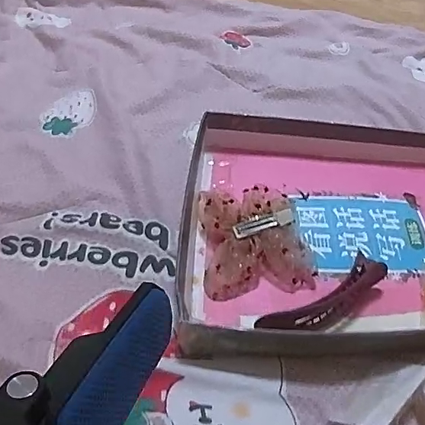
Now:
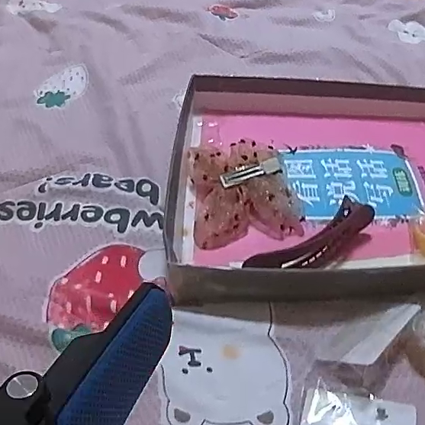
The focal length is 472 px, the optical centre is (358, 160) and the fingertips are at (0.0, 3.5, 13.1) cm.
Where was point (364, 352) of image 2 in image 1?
[375, 416]
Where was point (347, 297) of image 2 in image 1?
[358, 355]
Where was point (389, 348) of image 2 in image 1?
[400, 412]
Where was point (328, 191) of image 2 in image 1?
[340, 242]
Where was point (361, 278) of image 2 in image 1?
[372, 340]
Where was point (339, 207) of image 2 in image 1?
[352, 263]
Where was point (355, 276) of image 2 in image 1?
[366, 338]
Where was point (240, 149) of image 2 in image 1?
[253, 196]
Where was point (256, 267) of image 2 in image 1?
[269, 328]
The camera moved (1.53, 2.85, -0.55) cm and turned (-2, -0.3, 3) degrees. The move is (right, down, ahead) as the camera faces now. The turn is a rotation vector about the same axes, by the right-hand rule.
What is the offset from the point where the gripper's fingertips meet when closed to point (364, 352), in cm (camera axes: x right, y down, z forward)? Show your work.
Match in image 1: (375, 416)
Lens distortion: too large to triangulate
Estimated depth: about 25.3 cm
Right of the camera: about 0.3 cm
Down from the camera: about 11.0 cm
Offset = (right, down, depth) - fingertips = (0.3, 11.0, 25.3) - (0.0, 3.5, 13.1) = (0.3, 7.5, 12.2) cm
Would closing now pinch that exact spot? no
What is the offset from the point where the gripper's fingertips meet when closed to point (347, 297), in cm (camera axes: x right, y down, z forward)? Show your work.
Match in image 1: (358, 355)
Lens distortion: too large to triangulate
Estimated depth: about 30.6 cm
Right of the camera: about -0.8 cm
Down from the camera: about 9.1 cm
Offset = (right, down, depth) - fingertips = (-0.8, 9.1, 30.6) - (0.0, 3.5, 13.1) = (-0.8, 5.6, 17.5) cm
Would closing now pinch that exact spot? no
